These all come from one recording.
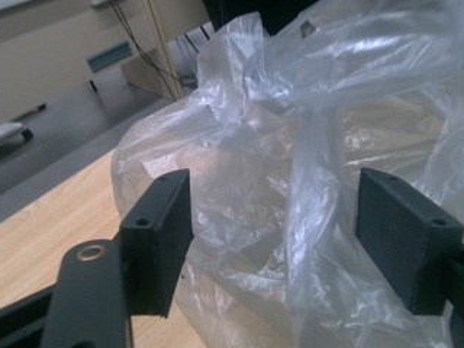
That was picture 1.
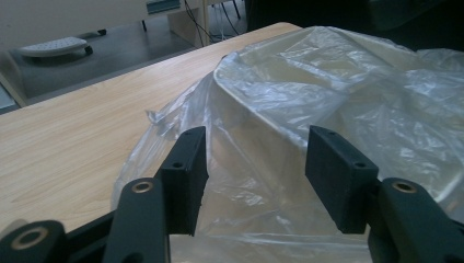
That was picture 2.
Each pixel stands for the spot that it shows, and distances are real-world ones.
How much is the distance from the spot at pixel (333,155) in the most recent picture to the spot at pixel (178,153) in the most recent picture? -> ~0.05 meters
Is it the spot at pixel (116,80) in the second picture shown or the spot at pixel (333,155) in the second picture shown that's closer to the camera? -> The spot at pixel (333,155) in the second picture shown
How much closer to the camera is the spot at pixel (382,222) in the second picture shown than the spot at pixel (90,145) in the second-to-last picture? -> 1.54 meters
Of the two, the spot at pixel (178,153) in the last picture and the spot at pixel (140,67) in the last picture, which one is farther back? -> The spot at pixel (140,67) in the last picture
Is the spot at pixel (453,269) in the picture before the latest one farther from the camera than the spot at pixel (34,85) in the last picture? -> No
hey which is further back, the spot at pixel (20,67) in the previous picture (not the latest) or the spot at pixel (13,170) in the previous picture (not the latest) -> The spot at pixel (13,170) in the previous picture (not the latest)
